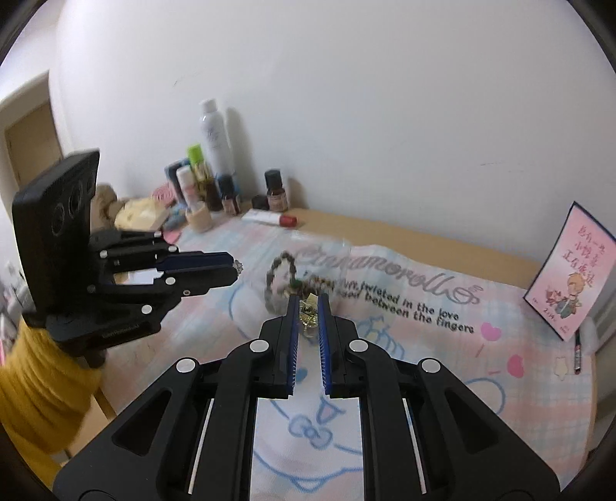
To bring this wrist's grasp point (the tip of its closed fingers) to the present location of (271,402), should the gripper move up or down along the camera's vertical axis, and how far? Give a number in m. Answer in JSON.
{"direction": "down", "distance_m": 0.119}

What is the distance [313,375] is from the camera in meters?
0.212

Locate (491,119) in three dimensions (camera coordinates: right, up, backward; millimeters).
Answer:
(261, 177, -223)

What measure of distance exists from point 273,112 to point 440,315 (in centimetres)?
41.9

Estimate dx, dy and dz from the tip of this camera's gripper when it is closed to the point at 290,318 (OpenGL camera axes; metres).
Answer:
(-0.008, 0.004, 0.030)

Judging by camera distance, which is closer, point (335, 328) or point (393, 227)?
point (335, 328)

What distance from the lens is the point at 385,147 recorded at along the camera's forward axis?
335 millimetres

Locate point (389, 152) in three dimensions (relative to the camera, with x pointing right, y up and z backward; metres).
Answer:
(0.131, 0.144, -0.337)

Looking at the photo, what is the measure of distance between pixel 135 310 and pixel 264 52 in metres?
0.429

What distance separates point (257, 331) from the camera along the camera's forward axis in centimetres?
26.1

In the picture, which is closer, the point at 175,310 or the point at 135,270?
the point at 135,270

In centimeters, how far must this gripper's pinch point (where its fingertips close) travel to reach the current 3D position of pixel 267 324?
3.7

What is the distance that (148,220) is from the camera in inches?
16.36

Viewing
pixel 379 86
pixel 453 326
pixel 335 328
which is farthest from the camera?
pixel 379 86

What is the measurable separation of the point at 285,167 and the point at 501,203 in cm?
40.1

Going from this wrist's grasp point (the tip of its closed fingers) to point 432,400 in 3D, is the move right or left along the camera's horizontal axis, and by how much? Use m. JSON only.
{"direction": "right", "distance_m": 0.035}

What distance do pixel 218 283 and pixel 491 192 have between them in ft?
1.274

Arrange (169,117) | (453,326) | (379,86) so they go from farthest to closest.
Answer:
(169,117)
(379,86)
(453,326)

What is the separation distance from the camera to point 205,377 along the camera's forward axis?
0.067 meters

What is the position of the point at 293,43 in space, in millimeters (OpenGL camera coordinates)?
(-22, 329, -284)

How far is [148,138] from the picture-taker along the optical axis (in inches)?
23.13

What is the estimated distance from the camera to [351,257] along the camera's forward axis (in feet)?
1.112

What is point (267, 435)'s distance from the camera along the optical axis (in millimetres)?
164

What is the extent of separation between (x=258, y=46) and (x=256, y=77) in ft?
0.210

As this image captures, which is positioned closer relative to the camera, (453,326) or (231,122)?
(453,326)

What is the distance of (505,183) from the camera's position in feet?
0.851

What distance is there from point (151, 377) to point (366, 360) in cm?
27.8
